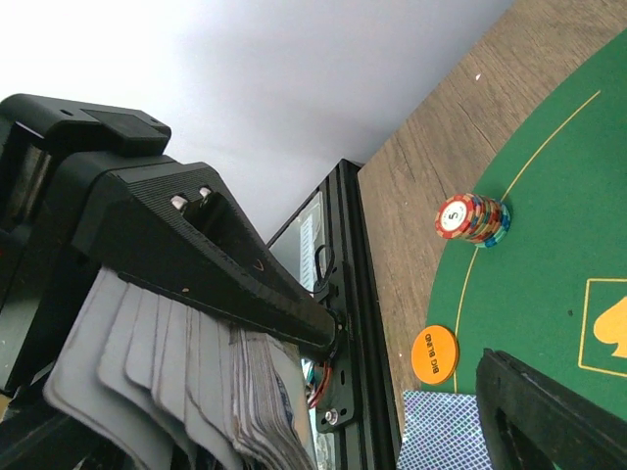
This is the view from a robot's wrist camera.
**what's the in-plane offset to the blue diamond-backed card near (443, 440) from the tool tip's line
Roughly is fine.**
10 centimetres right, then 19 centimetres down

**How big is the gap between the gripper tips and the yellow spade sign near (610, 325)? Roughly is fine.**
Approx. 22 centimetres

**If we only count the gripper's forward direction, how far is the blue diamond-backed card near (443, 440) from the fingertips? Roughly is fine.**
Approx. 12 centimetres

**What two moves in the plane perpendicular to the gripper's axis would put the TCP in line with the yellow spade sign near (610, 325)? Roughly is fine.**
17 centimetres right, then 7 centimetres down

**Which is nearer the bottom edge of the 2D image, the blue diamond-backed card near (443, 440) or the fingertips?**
The blue diamond-backed card near (443, 440)

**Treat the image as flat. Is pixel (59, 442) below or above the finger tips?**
Below

